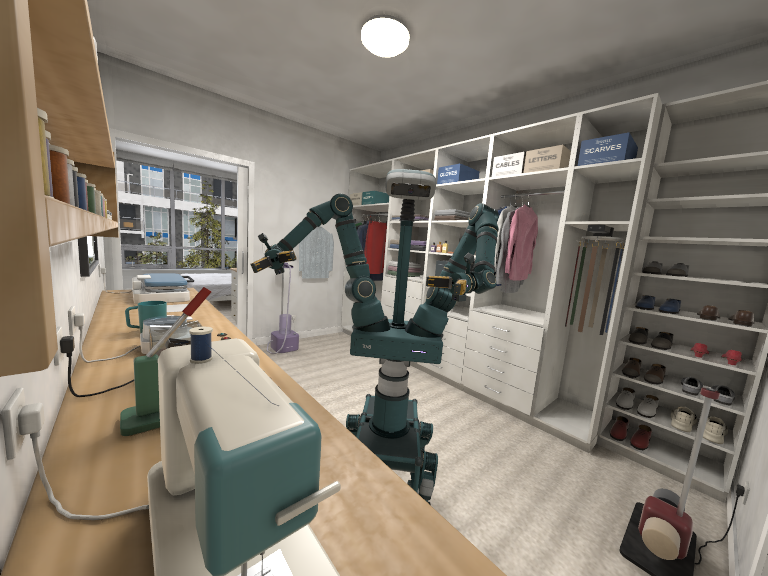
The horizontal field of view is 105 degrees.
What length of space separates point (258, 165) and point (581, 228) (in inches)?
129.56

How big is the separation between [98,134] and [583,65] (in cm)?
283.2

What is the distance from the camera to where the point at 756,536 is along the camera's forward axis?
3.742ft

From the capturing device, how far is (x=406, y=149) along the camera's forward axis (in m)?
4.017

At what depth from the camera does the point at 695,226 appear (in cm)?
199.0

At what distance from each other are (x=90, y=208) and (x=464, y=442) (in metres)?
2.301

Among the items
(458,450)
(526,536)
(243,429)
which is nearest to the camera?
(243,429)

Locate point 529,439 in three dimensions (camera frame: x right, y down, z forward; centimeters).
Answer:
(108.9, 113.4, 219.4)

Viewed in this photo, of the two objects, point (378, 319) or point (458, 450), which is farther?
point (458, 450)

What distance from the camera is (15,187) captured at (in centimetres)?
8.8

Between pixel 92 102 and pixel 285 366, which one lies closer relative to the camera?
pixel 92 102

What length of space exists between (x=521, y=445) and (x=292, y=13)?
327.2 centimetres

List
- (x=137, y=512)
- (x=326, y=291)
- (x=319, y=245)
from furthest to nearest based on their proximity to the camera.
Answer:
(x=326, y=291), (x=319, y=245), (x=137, y=512)

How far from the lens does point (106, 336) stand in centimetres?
129.2

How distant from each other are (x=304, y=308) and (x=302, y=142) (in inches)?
83.18

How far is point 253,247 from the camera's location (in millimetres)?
3427

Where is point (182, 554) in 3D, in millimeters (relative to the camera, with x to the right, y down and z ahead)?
(-265, 350, 385)

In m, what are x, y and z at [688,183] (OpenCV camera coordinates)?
(2.086, -0.716, 2.007)

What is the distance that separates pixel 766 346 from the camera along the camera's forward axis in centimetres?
157.3

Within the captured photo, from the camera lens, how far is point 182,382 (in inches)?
16.01

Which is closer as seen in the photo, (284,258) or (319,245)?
(284,258)

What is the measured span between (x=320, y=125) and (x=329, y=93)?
0.848 m

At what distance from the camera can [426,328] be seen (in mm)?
1228
